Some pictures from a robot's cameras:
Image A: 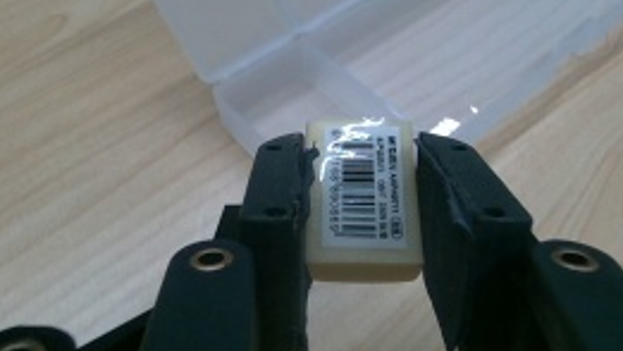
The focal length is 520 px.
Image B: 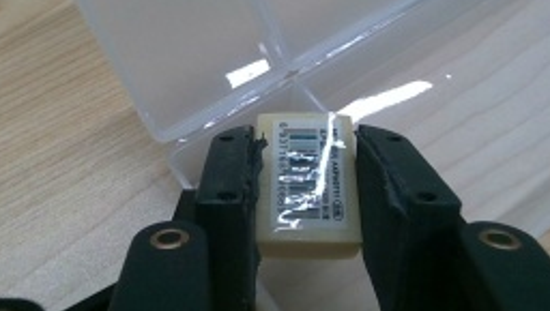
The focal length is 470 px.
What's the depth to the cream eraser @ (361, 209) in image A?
Approximately 8.9 centimetres.
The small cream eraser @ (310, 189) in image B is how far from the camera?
8.9 centimetres.
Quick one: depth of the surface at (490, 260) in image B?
Its depth is about 6.5 centimetres.
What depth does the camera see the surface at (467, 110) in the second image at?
15.3 centimetres, roughly.
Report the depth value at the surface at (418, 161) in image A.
9.2 centimetres from the camera.
